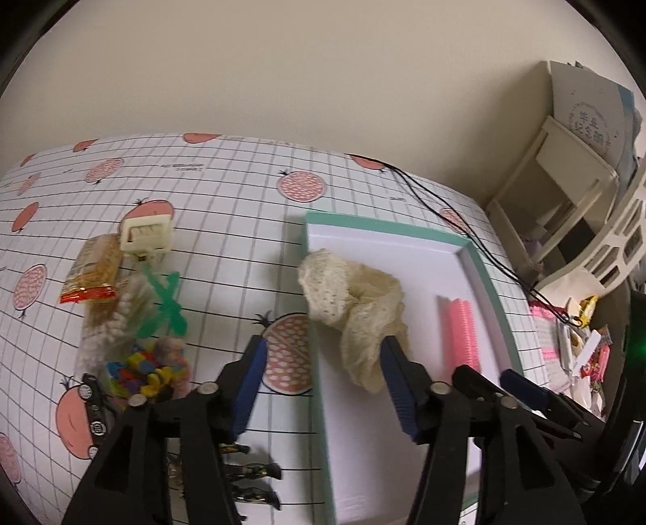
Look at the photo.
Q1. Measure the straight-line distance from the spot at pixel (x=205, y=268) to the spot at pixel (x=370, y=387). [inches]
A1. 6.7

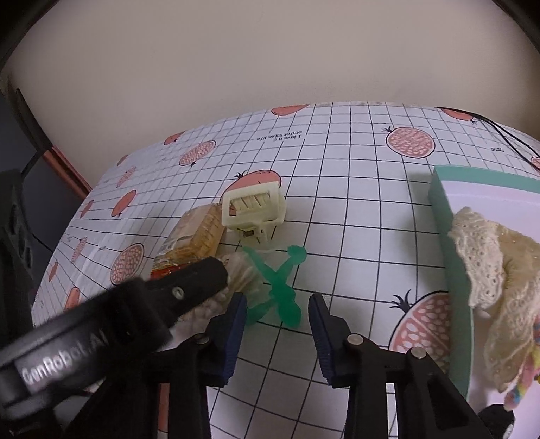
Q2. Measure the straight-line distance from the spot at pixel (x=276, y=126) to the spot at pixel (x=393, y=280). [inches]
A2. 10.7

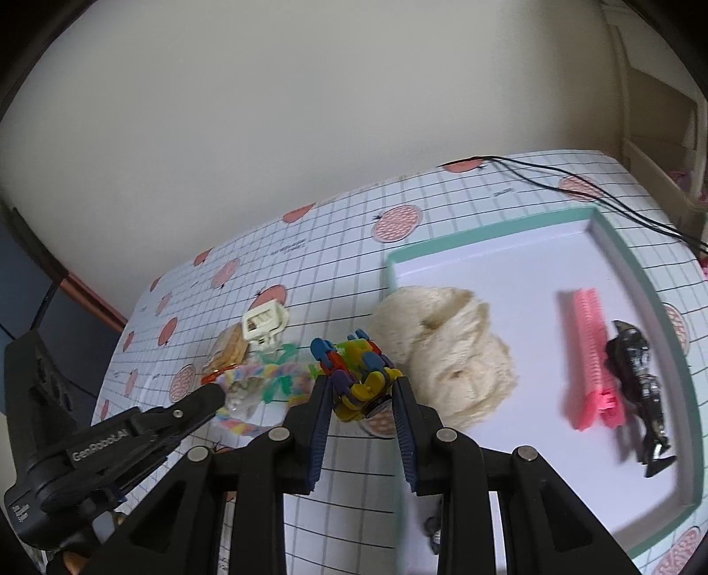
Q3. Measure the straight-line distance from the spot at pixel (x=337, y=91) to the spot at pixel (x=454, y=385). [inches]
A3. 16.8

